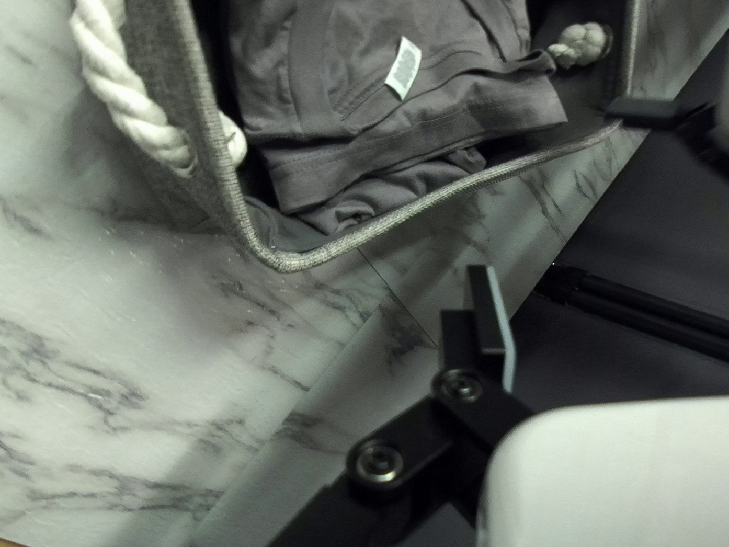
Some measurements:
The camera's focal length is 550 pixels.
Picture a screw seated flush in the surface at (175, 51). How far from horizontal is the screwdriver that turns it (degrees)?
25
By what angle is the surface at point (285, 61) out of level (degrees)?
20
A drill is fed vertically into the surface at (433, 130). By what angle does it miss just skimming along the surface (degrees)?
79
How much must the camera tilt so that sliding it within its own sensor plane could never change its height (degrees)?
40
